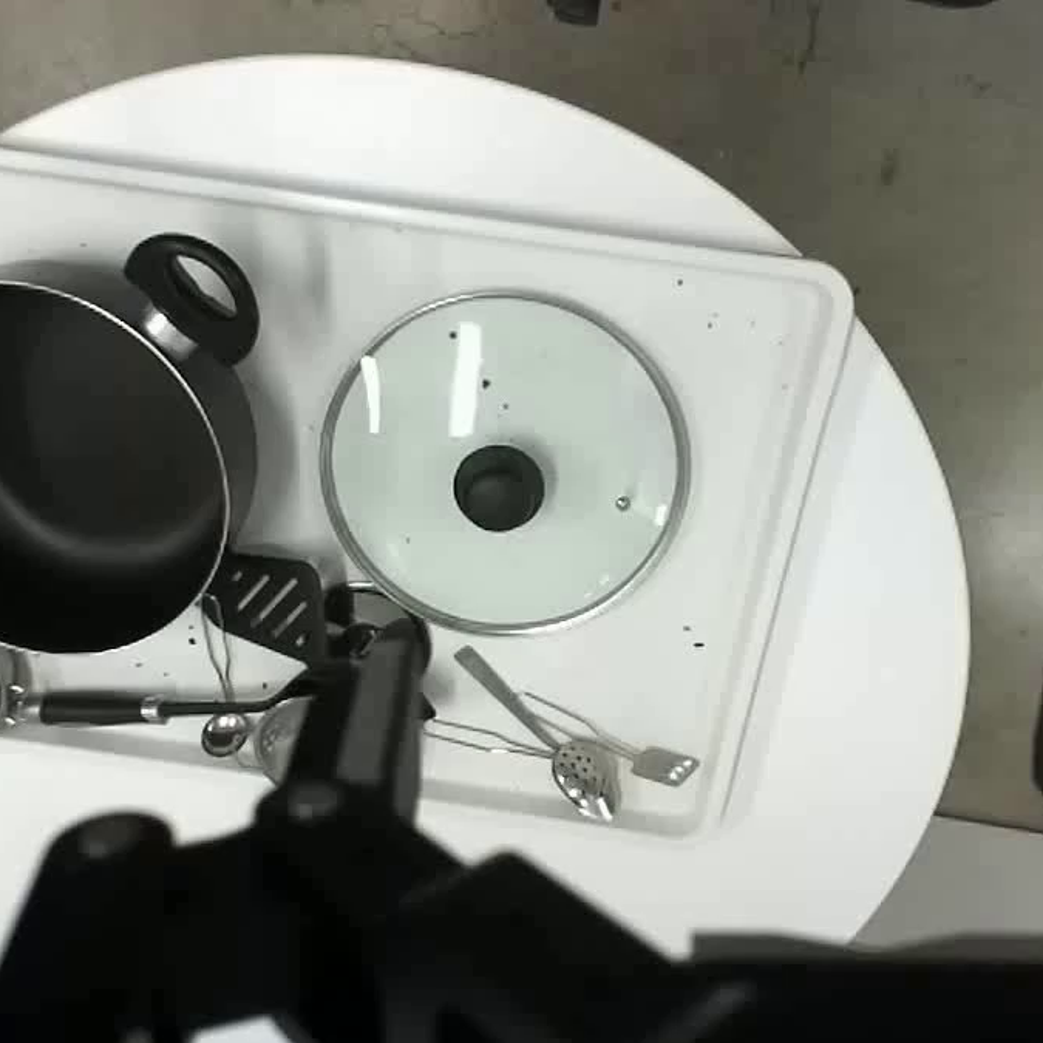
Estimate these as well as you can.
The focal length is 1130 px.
If one arm comes in from the left edge of the photo and another from the right, which arm is nearer to the pot at [47, 465], right or left?
Left.

Suppose a robot must pull the pot at [47, 465], not push it, so it lines up with the image centre. Which side of the pot at [47, 465] should the gripper hold, right or left?
Right.

